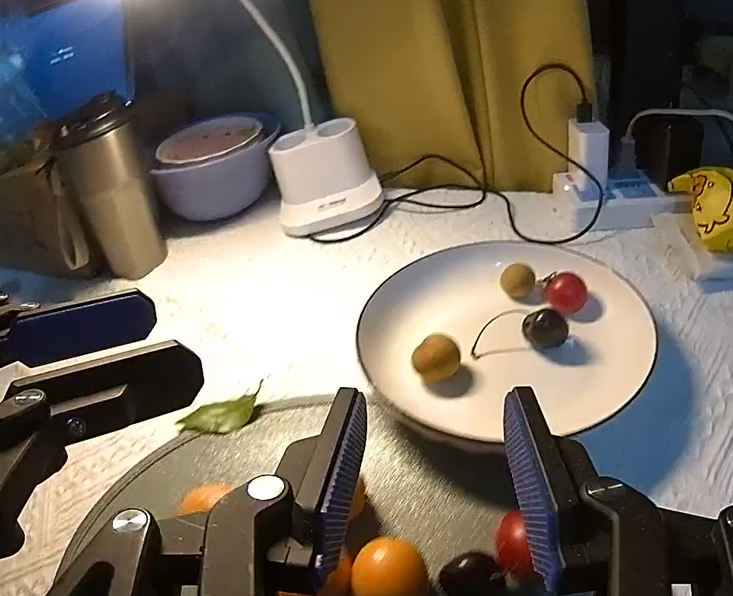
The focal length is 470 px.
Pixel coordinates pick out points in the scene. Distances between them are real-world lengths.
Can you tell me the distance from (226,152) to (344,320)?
8.61 inches

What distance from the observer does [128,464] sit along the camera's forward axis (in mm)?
260

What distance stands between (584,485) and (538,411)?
2.9cm

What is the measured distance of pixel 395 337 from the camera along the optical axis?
29.7cm

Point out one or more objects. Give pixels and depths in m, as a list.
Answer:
- red tomato (512,533): 0.170 m
- steel tumbler (109,190): 0.364 m
- lilac bowl (212,167): 0.419 m
- green leaf (219,414): 0.281 m
- lit desk lamp (330,193): 0.463 m
- dark cherry (470,575): 0.160 m

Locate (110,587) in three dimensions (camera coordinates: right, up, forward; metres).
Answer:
(-0.046, -0.049, 0.060)

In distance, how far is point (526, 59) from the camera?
1.171ft

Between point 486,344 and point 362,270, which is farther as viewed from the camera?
point 362,270

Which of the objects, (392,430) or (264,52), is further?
(264,52)

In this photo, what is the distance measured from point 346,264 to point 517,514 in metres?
0.26

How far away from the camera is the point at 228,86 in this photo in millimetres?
519

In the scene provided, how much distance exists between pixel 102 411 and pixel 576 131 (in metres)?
0.40

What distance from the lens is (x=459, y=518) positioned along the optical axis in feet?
0.67

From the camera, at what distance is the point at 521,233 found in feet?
1.27

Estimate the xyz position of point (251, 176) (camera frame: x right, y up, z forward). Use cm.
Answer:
(-11.9, 12.2, 46.0)

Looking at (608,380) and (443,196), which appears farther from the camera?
(443,196)

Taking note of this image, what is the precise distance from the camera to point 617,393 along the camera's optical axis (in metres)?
0.22

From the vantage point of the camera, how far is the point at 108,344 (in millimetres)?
150
